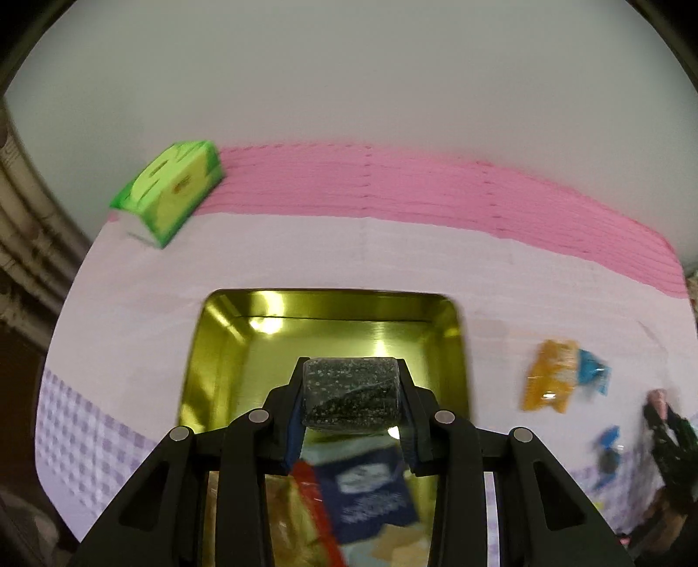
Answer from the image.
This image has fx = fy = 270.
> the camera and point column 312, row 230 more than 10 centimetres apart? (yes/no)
yes
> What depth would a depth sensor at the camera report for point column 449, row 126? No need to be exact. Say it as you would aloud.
twenty-eight centimetres
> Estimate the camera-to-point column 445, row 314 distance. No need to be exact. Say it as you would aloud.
eighteen centimetres
